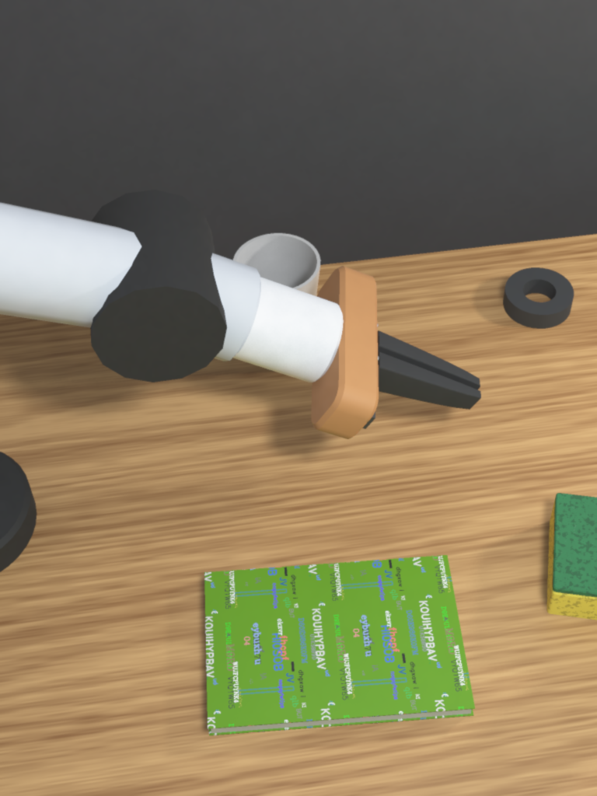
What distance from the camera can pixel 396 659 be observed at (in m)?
0.888

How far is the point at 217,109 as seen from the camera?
51.13 inches

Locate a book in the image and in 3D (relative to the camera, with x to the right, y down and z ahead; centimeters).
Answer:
(333, 646), at (2.7, 19.0, 89.7)

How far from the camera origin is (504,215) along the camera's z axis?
1477mm

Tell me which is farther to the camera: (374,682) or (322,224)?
(322,224)

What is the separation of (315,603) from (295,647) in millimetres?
42

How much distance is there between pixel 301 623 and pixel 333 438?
19.6 centimetres

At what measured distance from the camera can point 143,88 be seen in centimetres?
126.6

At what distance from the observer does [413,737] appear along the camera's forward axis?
0.860 metres

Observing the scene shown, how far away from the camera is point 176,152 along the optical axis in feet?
4.380

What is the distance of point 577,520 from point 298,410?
0.274 metres

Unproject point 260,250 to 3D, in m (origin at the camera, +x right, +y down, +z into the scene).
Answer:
(-0.034, -0.134, 1.062)

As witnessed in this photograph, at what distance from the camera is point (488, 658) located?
0.900 metres

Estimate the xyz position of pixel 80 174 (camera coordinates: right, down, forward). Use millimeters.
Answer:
(-249, -256, 1339)

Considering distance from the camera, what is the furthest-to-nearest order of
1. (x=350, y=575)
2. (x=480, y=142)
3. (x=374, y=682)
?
(x=480, y=142) > (x=350, y=575) > (x=374, y=682)

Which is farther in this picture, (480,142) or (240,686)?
(480,142)

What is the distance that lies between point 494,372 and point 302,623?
1.064ft

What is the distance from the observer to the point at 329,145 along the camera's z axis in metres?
1.357
